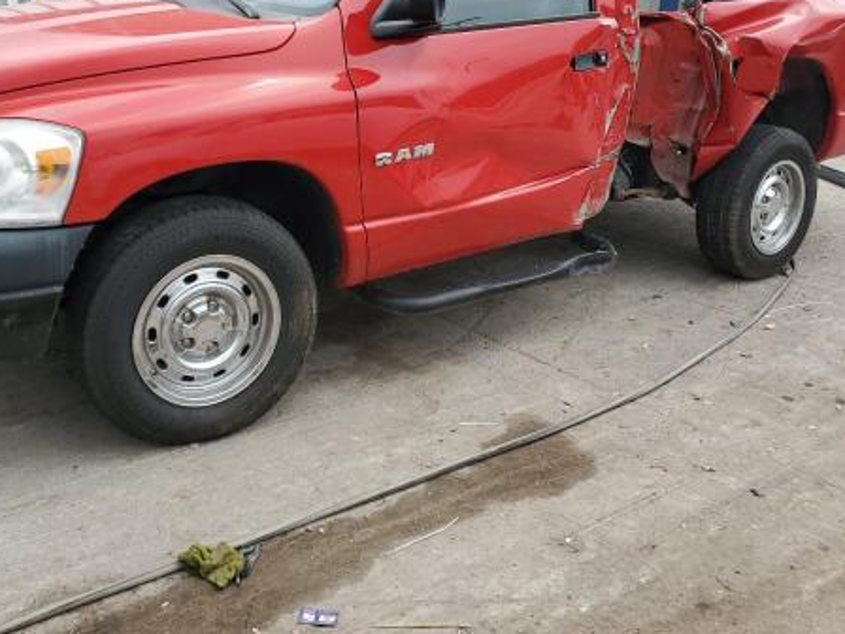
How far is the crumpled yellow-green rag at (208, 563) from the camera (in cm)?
271.4
